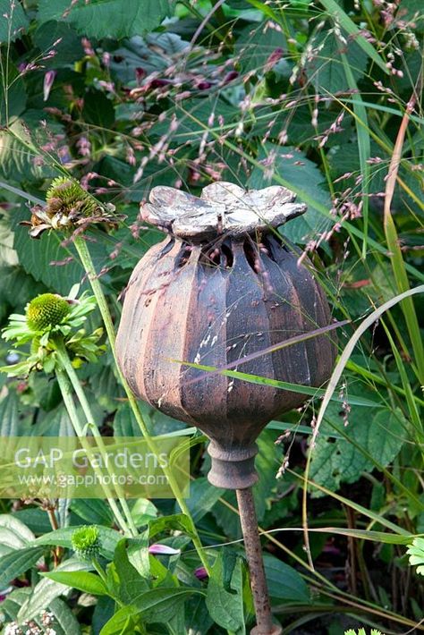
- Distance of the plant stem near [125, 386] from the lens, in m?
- About 0.877 meters
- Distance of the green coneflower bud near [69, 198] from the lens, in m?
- About 0.890 meters
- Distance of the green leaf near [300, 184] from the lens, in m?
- About 1.018 meters
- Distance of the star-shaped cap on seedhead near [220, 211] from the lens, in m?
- About 0.820 meters
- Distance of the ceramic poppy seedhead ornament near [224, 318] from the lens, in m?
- About 0.777 meters
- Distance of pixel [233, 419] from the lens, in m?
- About 0.810 meters
